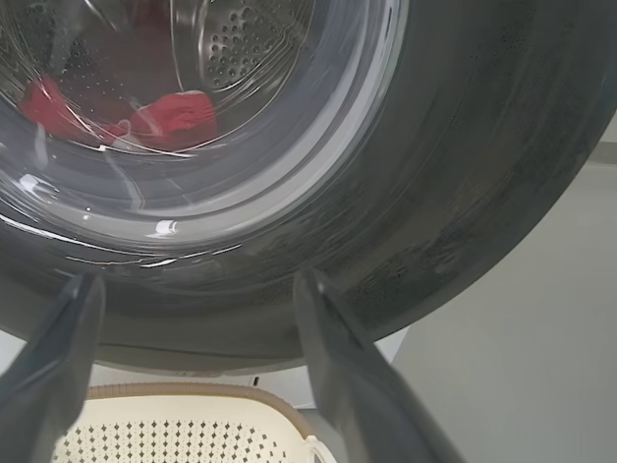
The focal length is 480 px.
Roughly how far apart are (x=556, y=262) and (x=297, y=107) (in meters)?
0.75

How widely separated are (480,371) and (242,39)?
1.805 feet

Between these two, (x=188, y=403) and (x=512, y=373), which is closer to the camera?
(x=188, y=403)

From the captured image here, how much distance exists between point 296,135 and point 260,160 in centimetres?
3.3

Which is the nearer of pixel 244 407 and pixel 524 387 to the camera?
pixel 244 407

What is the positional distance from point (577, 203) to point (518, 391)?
1.964 feet

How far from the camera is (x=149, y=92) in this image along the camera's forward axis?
1.263 feet

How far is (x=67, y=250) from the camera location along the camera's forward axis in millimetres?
319

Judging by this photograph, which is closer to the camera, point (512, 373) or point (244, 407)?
point (244, 407)

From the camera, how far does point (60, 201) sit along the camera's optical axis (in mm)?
329

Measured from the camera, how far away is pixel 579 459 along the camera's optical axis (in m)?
0.63

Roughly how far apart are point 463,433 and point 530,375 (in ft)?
0.53

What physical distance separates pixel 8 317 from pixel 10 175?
0.10 metres

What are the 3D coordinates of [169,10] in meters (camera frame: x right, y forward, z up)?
(-0.103, 0.346, 0.169)

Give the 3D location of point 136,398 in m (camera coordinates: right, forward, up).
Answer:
(-0.154, 0.419, -0.154)

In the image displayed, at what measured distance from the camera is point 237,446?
18.88 inches

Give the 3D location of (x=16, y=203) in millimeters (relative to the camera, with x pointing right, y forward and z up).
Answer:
(-206, 307, 18)

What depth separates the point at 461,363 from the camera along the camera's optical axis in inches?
27.88

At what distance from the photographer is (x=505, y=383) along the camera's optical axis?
2.293 ft

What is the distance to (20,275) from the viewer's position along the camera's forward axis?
31.5 centimetres

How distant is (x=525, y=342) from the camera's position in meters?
0.77
